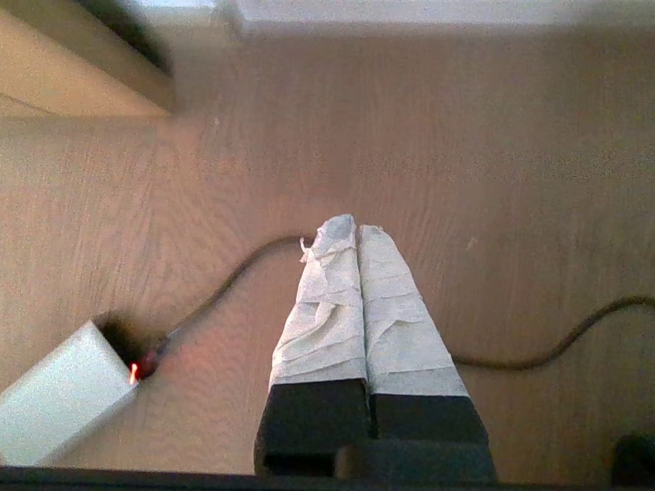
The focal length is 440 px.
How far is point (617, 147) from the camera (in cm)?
54.9
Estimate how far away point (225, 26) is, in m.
0.524
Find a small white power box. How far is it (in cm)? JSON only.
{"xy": [52, 403], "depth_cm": 56.7}
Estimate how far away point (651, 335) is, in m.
0.559
